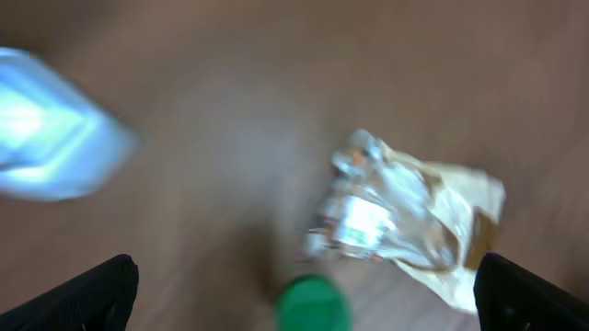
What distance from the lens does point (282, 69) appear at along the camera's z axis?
369 mm

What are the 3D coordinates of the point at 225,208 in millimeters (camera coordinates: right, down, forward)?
(-79, 47, 338)

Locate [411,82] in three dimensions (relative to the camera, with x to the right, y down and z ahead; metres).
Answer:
(0.150, -0.110, 0.388)

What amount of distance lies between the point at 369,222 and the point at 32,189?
0.321 meters

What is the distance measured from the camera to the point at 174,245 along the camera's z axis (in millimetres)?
326

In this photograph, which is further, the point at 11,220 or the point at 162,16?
the point at 162,16

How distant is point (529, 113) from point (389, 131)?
0.204 meters

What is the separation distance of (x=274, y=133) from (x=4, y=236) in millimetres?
303

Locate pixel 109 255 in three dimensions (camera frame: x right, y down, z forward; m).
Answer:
(-0.199, 0.095, 0.317)

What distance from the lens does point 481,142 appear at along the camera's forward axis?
0.387 metres

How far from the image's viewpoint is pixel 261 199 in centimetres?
34.4

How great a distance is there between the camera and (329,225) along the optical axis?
323 millimetres

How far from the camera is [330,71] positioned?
0.377 meters

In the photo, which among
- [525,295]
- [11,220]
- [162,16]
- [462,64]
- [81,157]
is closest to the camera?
[525,295]

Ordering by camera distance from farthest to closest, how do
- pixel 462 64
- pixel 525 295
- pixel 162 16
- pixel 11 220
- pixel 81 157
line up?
1. pixel 462 64
2. pixel 162 16
3. pixel 11 220
4. pixel 81 157
5. pixel 525 295

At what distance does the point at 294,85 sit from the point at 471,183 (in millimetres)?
250

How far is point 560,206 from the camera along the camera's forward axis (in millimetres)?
387

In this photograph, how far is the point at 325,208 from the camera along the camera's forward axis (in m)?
0.351

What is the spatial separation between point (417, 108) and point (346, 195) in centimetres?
15.6

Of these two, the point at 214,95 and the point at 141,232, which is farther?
the point at 214,95

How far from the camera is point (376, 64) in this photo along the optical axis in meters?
0.385

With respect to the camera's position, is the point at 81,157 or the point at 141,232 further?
the point at 141,232

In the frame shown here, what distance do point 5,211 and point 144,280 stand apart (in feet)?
0.527
